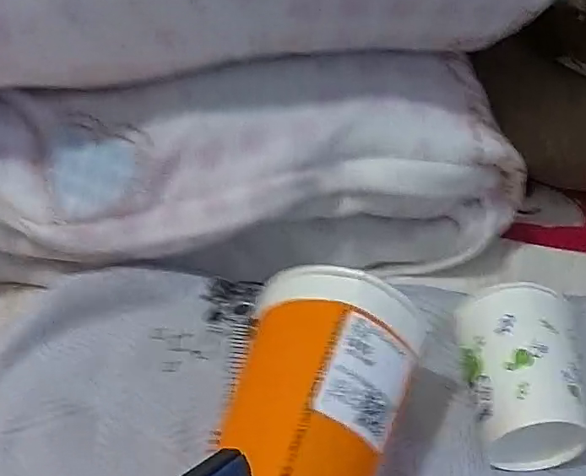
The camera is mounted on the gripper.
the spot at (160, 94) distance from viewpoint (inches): 14.0
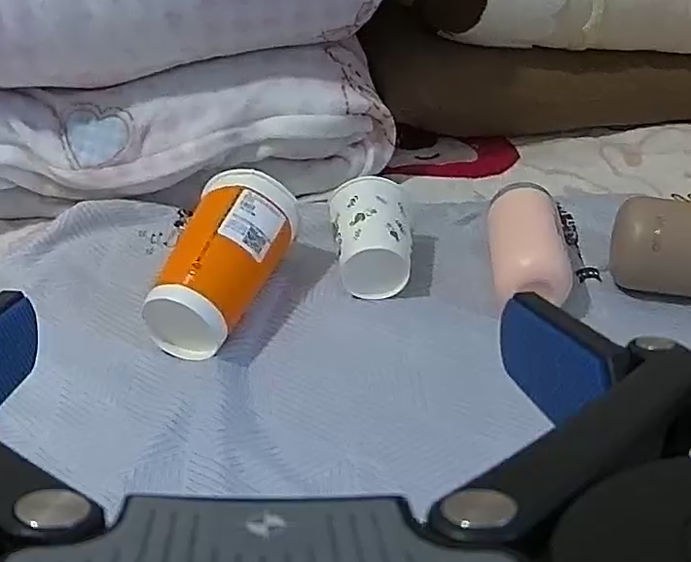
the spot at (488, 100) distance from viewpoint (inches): 30.9
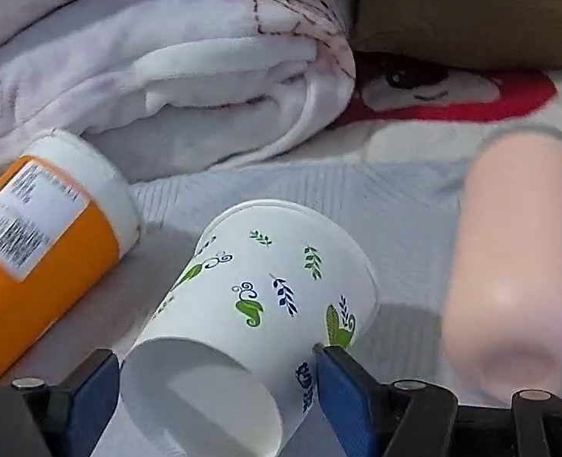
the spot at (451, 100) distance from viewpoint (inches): 17.3
